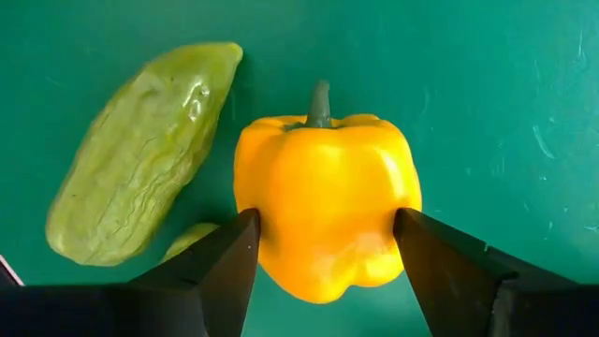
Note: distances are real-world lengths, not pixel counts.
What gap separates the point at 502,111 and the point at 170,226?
191 millimetres

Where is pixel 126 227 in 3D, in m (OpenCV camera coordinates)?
(-0.071, 0.023, 0.123)

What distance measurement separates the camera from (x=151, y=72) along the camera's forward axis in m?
0.117

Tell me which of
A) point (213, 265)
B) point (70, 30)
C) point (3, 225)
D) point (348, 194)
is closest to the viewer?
point (213, 265)

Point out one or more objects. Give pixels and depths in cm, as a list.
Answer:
- green cucumber [140,153]: 11.8 cm
- yellow pepper [322,211]: 9.8 cm

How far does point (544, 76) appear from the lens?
155mm

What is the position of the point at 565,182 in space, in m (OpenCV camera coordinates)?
(0.152, 0.007, 0.173)

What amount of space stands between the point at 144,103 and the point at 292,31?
75 mm

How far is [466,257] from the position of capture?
6.9 cm

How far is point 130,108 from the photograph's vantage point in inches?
4.49

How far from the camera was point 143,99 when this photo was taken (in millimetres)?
115

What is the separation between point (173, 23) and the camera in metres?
0.141

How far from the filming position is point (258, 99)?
6.03 inches

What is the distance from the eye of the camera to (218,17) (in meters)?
0.141

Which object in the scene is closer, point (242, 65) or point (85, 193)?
point (85, 193)

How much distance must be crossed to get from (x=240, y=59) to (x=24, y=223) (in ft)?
0.495

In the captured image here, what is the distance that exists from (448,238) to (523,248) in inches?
5.81

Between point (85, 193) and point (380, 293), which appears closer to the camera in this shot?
point (85, 193)
